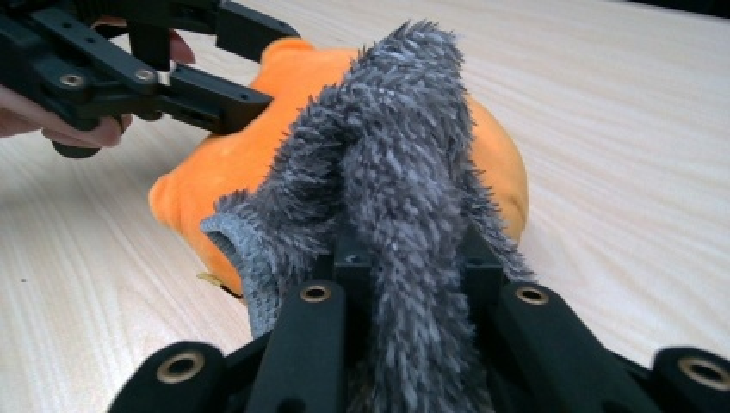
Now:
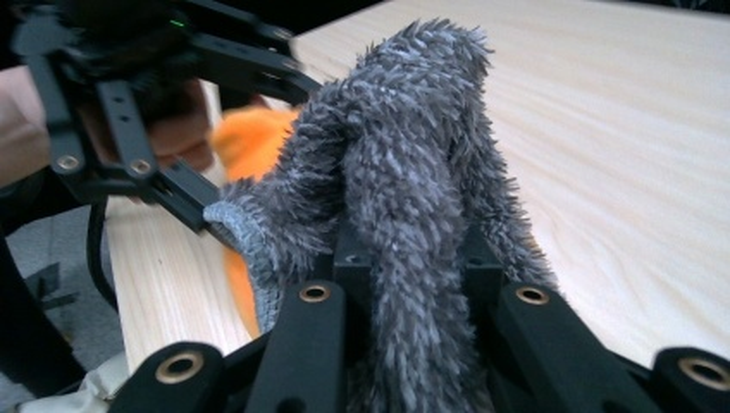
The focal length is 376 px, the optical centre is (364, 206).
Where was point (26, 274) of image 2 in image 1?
out of view
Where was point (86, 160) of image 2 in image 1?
moved
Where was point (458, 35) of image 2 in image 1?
moved
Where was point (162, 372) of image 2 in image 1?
on the gripper
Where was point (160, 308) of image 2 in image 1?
[24, 342]
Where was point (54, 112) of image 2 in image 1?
moved
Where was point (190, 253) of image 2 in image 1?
[67, 265]
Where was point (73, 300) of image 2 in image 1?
out of view
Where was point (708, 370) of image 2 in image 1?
on the gripper
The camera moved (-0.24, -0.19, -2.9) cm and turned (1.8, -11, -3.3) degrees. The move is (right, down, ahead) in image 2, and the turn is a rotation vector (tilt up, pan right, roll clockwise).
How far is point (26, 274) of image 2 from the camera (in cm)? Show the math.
Same point in image 1: out of view, so can't triangulate
Estimated depth ≈ 127.0 cm
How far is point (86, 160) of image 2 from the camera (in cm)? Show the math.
Same point in image 1: it moved, so can't triangulate
Estimated depth ≈ 13.5 cm
